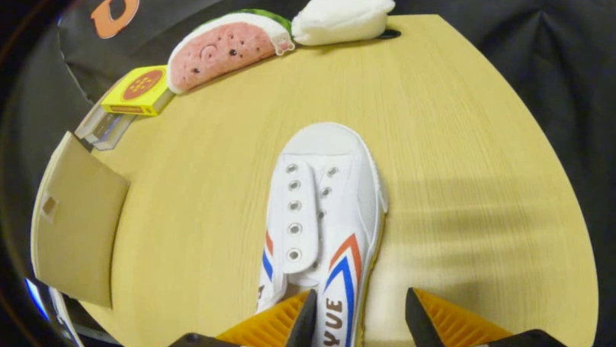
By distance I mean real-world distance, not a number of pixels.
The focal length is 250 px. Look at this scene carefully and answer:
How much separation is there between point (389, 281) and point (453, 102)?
0.735ft

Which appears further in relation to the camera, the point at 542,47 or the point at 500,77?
the point at 542,47

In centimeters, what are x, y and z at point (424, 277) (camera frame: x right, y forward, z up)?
(7.2, 13.3, -7.8)

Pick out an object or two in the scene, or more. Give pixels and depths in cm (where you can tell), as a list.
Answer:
- table [482, 155]: 17.4 cm
- white shoe [322, 224]: 15.3 cm
- storage box [77, 229]

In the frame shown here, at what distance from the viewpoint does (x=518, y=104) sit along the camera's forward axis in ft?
0.64

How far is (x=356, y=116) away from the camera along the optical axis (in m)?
0.26

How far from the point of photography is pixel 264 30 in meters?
0.40

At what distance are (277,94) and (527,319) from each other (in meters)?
0.41

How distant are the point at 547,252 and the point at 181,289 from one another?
0.32 meters

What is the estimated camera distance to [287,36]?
41.3cm

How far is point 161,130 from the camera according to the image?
44.7cm

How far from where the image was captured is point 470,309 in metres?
0.11

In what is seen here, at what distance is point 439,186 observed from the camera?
0.564ft

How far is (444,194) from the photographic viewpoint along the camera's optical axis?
0.17 meters

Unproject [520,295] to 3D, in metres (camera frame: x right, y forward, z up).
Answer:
(0.131, 0.094, -0.092)

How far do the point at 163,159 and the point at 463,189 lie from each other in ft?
1.38

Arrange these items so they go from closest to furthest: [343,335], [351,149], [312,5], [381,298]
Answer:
[343,335]
[381,298]
[351,149]
[312,5]

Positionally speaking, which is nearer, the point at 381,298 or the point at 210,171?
the point at 381,298
